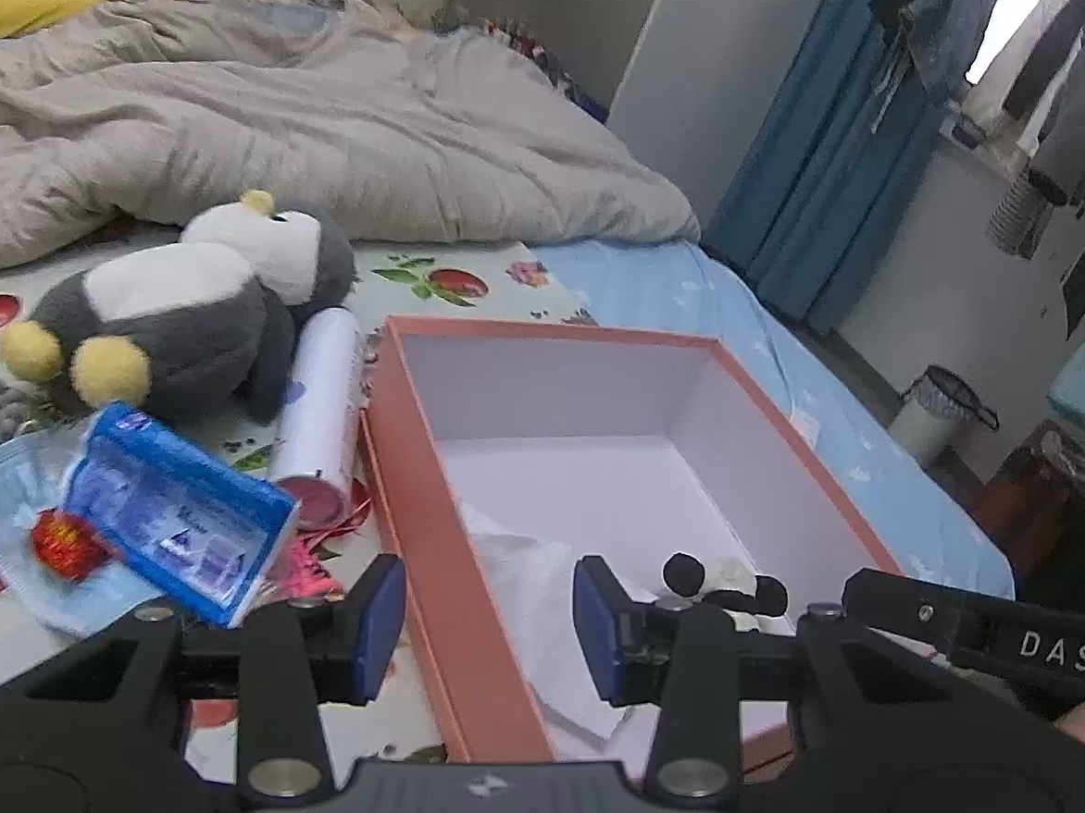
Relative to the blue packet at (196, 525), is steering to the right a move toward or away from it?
Away from
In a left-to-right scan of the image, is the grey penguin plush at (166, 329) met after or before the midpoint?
Before
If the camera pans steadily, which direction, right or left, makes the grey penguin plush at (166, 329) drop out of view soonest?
Right
